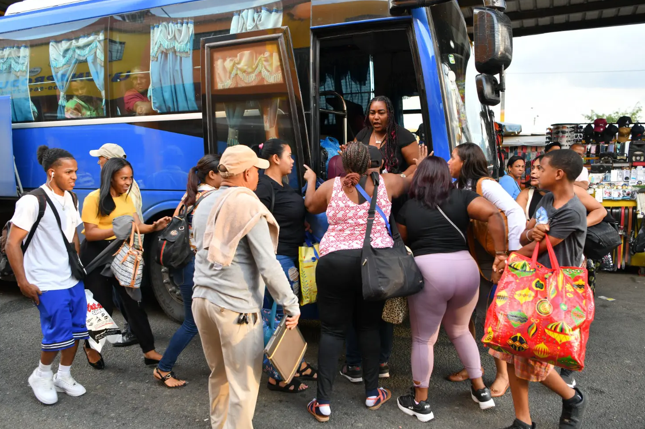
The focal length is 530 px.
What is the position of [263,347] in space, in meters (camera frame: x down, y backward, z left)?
(0.76, -2.98, 0.33)

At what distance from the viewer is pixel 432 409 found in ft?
11.6

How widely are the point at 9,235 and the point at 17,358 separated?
5.37ft

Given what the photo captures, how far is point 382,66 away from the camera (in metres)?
5.90

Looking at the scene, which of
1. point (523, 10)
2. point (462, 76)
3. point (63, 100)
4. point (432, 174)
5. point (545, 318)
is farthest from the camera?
point (523, 10)

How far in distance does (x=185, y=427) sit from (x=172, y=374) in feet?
2.38

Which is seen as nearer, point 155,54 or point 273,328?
point 273,328

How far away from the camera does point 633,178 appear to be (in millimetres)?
7807

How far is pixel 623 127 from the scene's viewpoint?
414 inches

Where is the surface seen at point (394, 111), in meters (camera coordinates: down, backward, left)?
(-1.19, -6.09, -0.84)

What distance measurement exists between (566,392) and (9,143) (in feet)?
18.5

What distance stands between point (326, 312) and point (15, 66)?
4.70m

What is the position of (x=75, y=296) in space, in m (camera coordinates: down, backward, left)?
(0.59, -3.80, 1.76)

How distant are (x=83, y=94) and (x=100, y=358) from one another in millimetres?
2639

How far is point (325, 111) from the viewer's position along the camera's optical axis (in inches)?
190

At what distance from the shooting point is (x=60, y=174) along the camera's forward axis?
146 inches

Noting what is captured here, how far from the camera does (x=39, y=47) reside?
18.4 ft

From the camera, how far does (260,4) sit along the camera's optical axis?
4.50m

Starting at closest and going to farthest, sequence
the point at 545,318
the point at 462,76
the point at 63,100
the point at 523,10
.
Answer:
1. the point at 545,318
2. the point at 462,76
3. the point at 63,100
4. the point at 523,10

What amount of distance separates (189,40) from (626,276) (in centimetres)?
652

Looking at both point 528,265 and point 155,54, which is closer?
point 528,265

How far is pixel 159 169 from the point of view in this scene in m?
4.94
